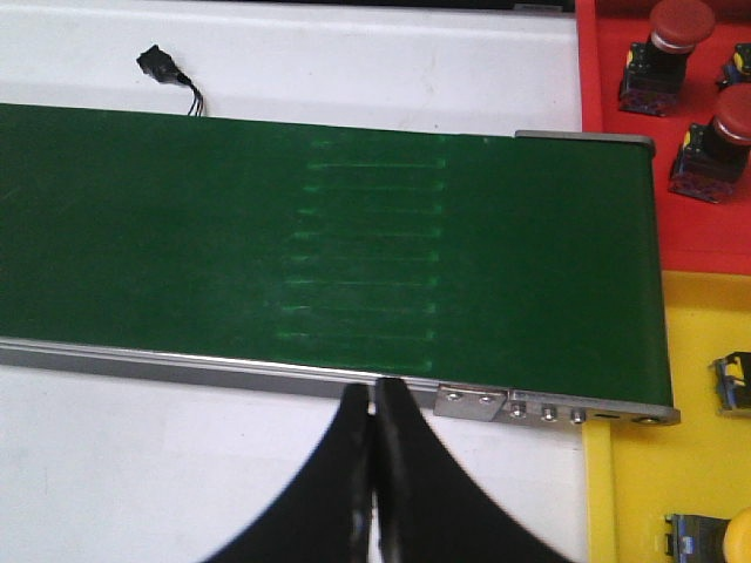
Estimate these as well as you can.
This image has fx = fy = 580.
Input: How far above or below the gripper's pointing line does the yellow tray at (689, 468) sit in the in-hand camera? Answer in a sentence.
Output: Nudge it 14.6 centimetres down.
Input: In the hand cam, gripper up or down to aim squarely at the red button at (682, 22)? Tell me briefly.
Output: Up, toward the red button at (682, 22).
Input: Tell me the along-axis distance from the gripper's tips to the red tray at (705, 237). Tell me briefly.
Output: 26.6 centimetres.
Input: Need to know: does aligning with the red button at (682, 22) require a leftward move of the jaws?
Output: No
Input: Is the target, the yellow tray at (689, 468), left or right of where the fingers are? Answer in a sentence.
Output: For the yellow tray at (689, 468), it's right.
